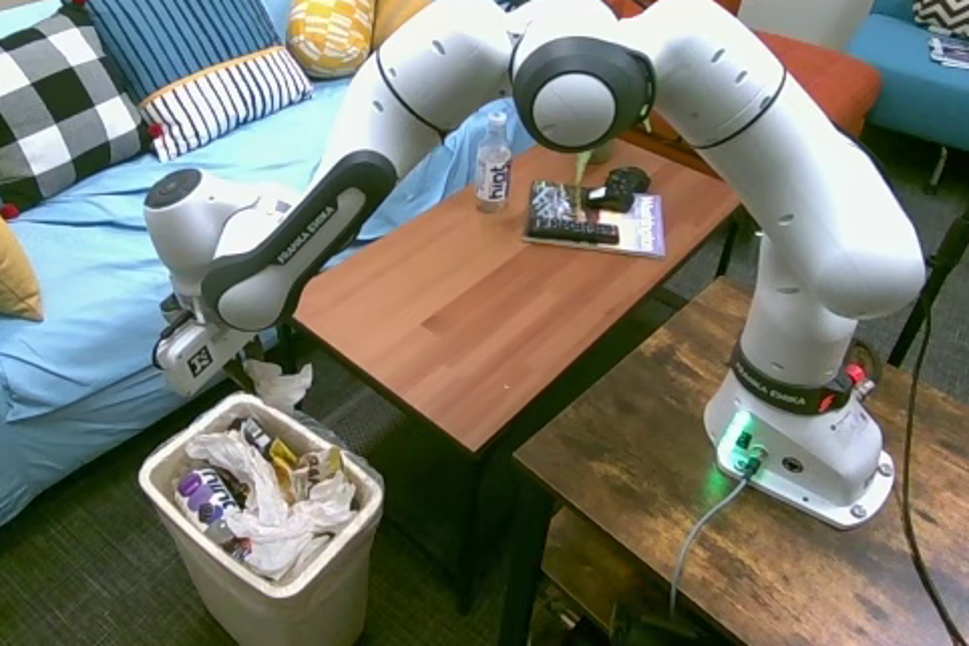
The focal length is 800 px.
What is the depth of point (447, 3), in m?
0.749
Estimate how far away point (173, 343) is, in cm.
93.9
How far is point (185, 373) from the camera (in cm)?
94.9
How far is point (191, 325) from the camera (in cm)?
95.5
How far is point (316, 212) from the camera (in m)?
0.781
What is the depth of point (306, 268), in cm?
81.3
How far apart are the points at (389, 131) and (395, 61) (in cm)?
6.7
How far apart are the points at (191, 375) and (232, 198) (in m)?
0.233
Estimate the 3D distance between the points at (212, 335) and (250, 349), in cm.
8.5
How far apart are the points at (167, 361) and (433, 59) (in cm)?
48.1
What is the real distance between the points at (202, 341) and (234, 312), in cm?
15.7
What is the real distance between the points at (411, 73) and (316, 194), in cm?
14.8
